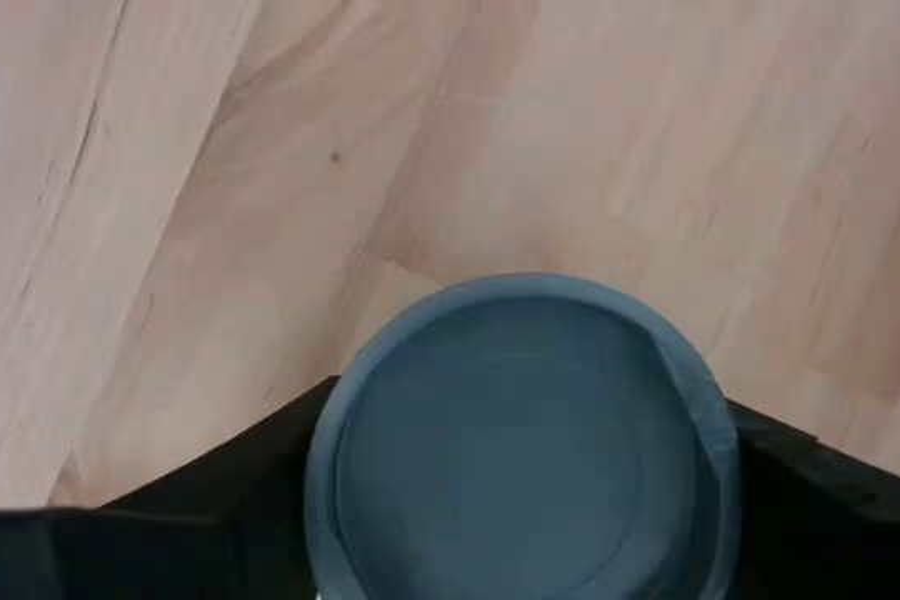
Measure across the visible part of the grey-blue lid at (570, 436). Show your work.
True span ≈ 6.0 cm
Opposite edges: (315, 436), (734, 436)
Span in the image = 734 - 315 = 419 px
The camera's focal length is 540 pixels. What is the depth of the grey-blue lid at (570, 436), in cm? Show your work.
Distance from the camera = focal length * true span / span in the image = 540 * 6.0 / 419 = 7.7 cm
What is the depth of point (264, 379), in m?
0.13
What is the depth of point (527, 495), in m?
0.08
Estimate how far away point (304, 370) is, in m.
0.13
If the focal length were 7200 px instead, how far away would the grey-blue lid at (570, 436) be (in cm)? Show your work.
Distance from the camera = focal length * true span / span in the image = 7200 * 6.0 / 419 = 103.1 cm
